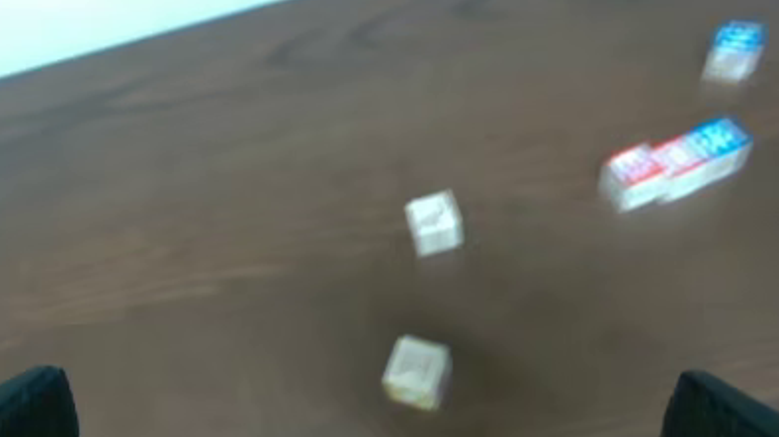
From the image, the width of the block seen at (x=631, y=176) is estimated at 4.6cm.
